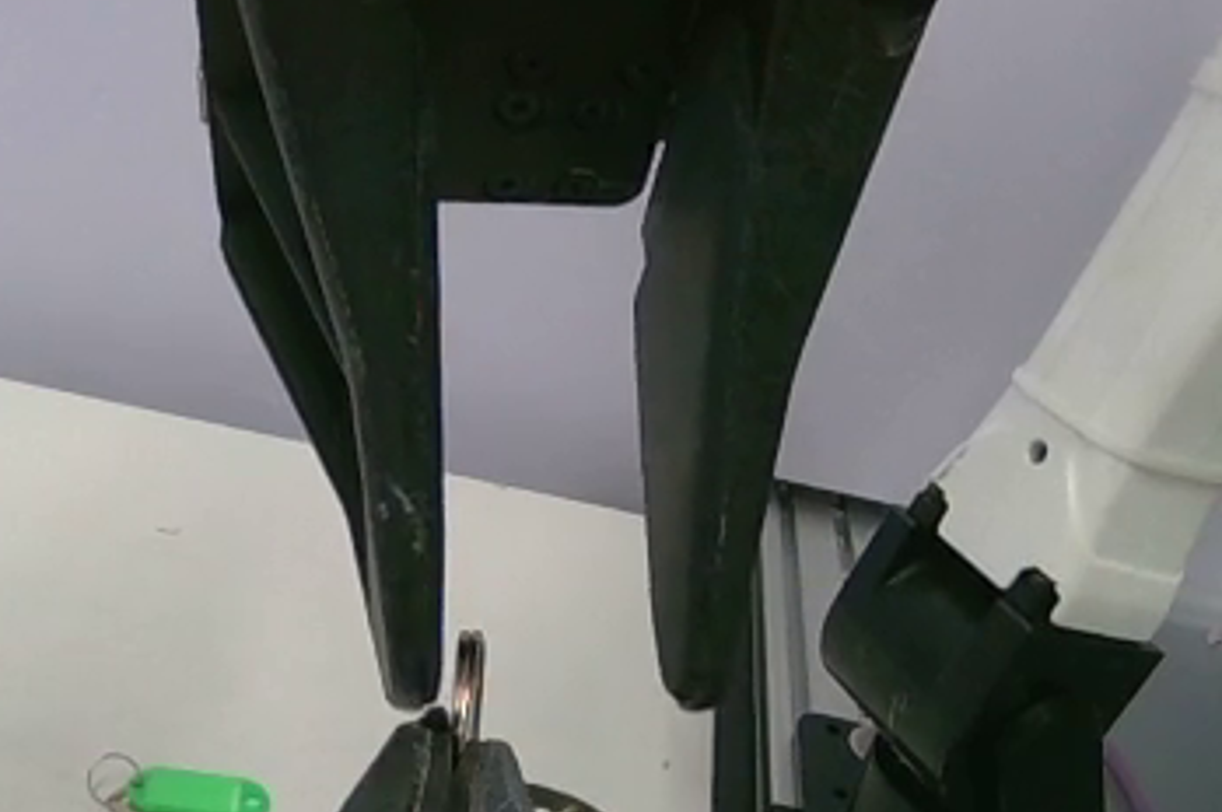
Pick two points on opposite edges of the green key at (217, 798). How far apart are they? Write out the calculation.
Actual span ≈ 4.8 cm
Endpoints: (127, 791), (267, 802)
Span in the image = √((267 - 127)² + (802 - 791)²) = 140 px
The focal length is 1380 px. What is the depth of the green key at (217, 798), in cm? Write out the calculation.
Distance from the camera = focal length · actual span / span in the image = 1380 · 4.8 / 140 = 47.3 cm
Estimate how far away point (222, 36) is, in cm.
16.0
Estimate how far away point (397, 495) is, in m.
0.148
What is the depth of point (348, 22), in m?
0.129
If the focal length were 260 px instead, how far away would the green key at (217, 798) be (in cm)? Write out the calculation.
Distance from the camera = focal length · actual span / span in the image = 260 · 4.8 / 140 = 8.9 cm
